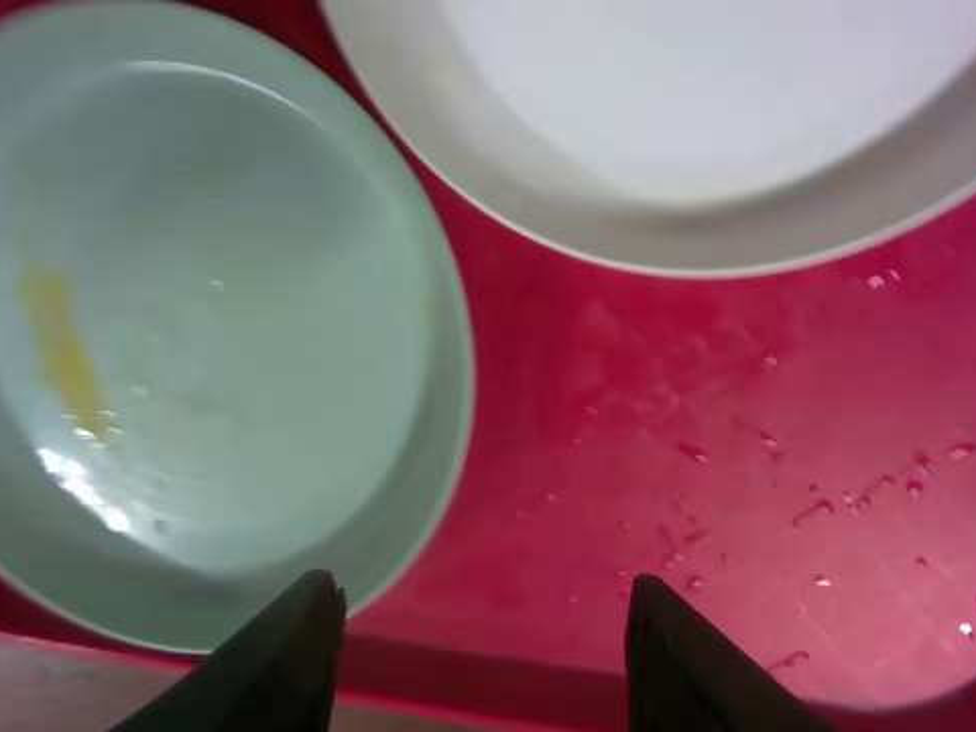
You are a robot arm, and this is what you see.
Q1. Current distance from fingertips to the red tray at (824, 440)? No need to be exact.
A1. 13cm

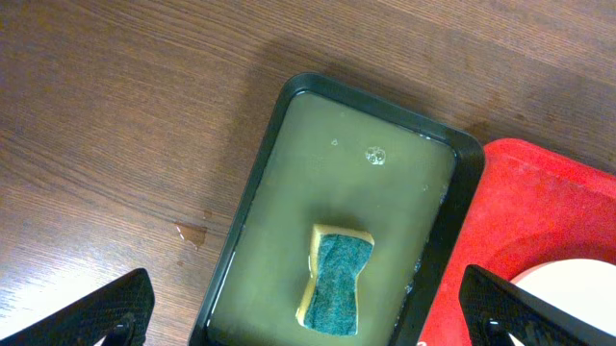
Q2. Current distance from fingertips to the red tray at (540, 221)? No need to be exact.
A2. 33cm

